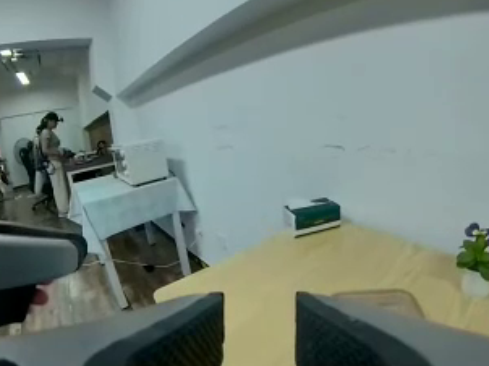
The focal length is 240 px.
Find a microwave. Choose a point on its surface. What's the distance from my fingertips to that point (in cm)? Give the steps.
Where the fingertips would meet: at (244, 291), depth: about 10.7 cm
Microwave: at (140, 164), depth: about 139.2 cm
Forward = object depth - fingertip depth = 139.2 - 10.7 = 128.5 cm
Right of the fingertips: about -71.2 cm
Down from the fingertips: about -12.8 cm
Straight-line distance = sqrt(forward^2 + right^2 + down^2) = sqrt(128.5^2 + (-71.2)^2 + (-12.8)^2) = 147.5 cm
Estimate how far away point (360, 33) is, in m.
0.614
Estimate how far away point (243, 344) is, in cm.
37.0
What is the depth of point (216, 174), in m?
1.333
